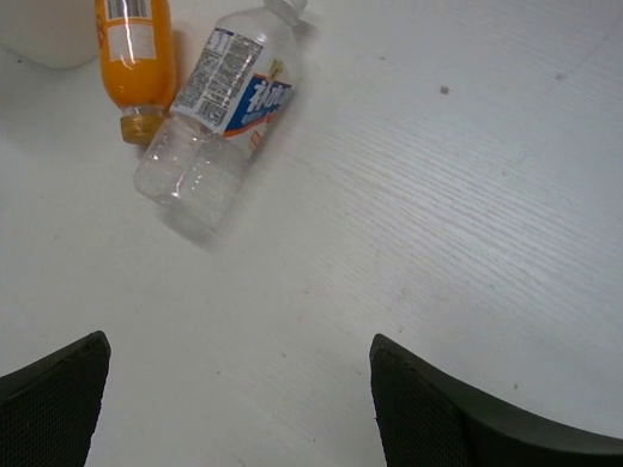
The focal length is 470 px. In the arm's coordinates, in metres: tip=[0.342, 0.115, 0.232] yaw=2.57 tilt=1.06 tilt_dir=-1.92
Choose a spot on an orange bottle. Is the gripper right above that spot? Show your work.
Orange bottle: at (133, 24)
Spot straight below the gripper: (357, 350)
Offset right in the image: about -0.160 m
Offset up in the image: about 0.260 m
Image right, in the arm's axes = (cos(yaw), sin(yaw)) = (cos(2.57), sin(2.57)) = (-0.841, 0.541)
Image up, in the arm's axes = (-sin(yaw), cos(yaw)) = (-0.541, -0.841)
Move = offset right * image right + offset up * image up = -0.160 * (-0.841, 0.541) + 0.260 * (-0.541, -0.841) = (-0.006, -0.305) m
New position = tip + move = (0.342, 0.115) + (-0.006, -0.305) = (0.336, -0.190) m
Distance to move = sqrt((-0.006)^2 + (-0.305)^2) = 0.305 m
Lined up (within 0.02 m)? 0.305 >= 0.02, so no
